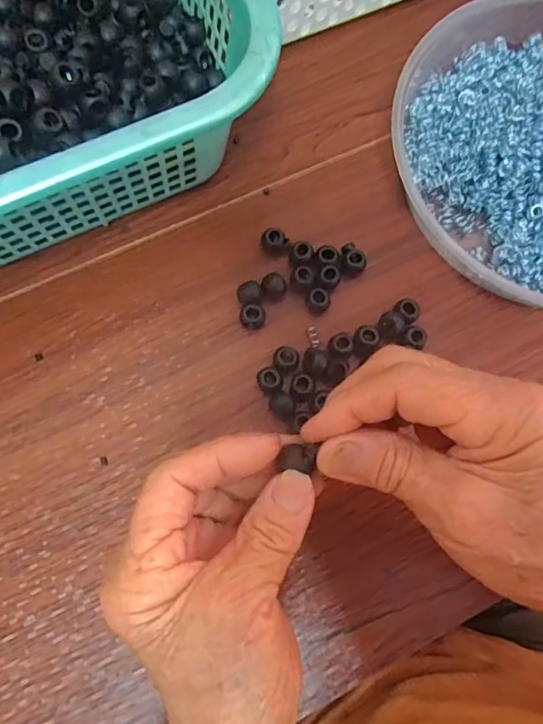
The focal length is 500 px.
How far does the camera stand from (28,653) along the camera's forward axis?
263 millimetres

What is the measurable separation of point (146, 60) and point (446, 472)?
0.273 meters

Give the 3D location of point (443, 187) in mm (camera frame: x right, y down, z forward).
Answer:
(114, -115, 331)

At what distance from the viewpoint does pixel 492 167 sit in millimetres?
322

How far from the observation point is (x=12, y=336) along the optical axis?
305 millimetres

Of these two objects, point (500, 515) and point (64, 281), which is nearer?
point (500, 515)

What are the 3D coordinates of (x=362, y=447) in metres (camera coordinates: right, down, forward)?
(0.035, 0.033, 0.191)

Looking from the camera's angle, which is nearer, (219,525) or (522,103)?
(219,525)

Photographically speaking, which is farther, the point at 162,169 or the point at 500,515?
the point at 162,169

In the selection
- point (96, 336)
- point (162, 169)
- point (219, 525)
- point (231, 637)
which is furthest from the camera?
point (96, 336)

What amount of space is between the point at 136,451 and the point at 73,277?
4.61 inches

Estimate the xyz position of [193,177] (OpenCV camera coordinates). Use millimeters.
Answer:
(-48, -114, 311)

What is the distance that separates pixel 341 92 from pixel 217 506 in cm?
30.5

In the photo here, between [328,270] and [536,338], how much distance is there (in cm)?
13.5

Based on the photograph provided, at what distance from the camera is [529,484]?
0.542ft

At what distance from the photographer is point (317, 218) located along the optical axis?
1.097ft

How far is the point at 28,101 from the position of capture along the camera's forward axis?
9.81 inches

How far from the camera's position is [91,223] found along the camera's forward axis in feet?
1.008

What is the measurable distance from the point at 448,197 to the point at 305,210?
0.095 metres

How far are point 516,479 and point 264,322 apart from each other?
17.8 cm

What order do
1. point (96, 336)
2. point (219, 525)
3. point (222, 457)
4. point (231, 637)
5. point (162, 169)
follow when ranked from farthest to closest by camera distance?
point (96, 336) > point (162, 169) > point (219, 525) > point (222, 457) > point (231, 637)

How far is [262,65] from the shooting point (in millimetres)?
239

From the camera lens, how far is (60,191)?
25.5 cm
